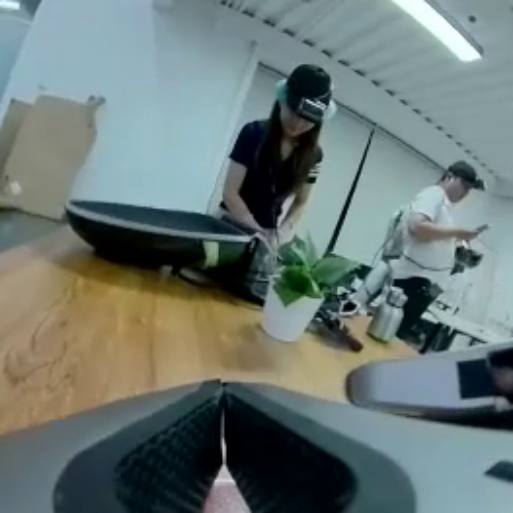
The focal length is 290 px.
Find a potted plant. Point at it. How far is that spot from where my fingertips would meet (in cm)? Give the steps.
Where the fingertips would meet: pixel (242, 369), depth ≈ 11.0 cm
Potted plant: pixel (303, 279), depth ≈ 48.7 cm
Ahead = object depth − fingertip depth = 48.7 − 11.0 = 37.7 cm
Right of the fingertips ≈ 13.0 cm
Down from the fingertips ≈ 2.5 cm
Total distance = √(ahead² + right² + down²) = √(37.7² + 13.0² + 2.5²) = 40.0 cm
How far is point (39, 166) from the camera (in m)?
2.589
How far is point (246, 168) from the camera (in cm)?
109.6
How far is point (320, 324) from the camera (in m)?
0.694
